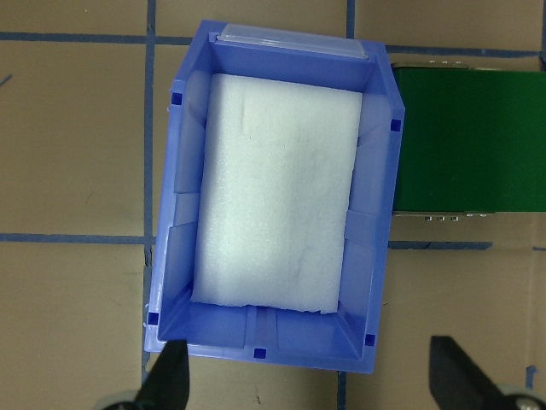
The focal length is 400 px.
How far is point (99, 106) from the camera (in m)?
0.470
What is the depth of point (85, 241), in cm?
47.3
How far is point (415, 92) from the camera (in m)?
0.412
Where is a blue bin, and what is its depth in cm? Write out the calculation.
Position in the image: (338, 341)
Endpoints: (258, 361), (294, 34)
Span in the image = sqrt((294 - 258)^2 + (361 - 34)^2) = 329 px
Actual span: about 32.9 cm
Distance from the camera = focal length * actual span / span in the image = 400 * 32.9 / 329 = 40.0 cm
